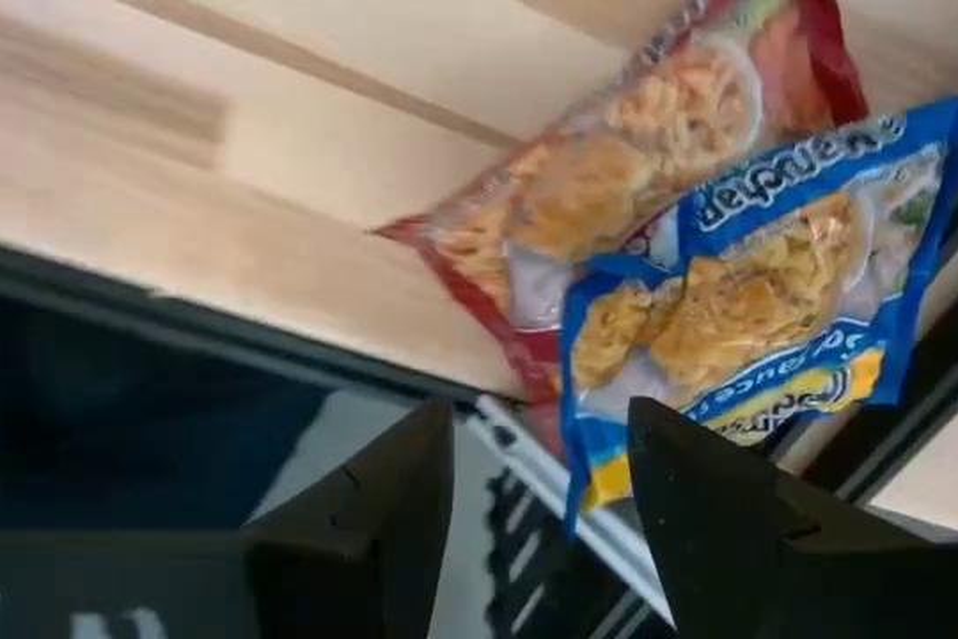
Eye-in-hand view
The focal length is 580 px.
From where this photo was taken, how far away is the yellow-and-blue noodle packet? I need it in inches. Format: JSON

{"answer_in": 6.5}

Say whether I should move up or down, in my camera's view, to point at the yellow-and-blue noodle packet. Format: JSON

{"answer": "up"}

On which side, left or right, of the fingers is the yellow-and-blue noodle packet? Format: JSON

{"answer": "right"}

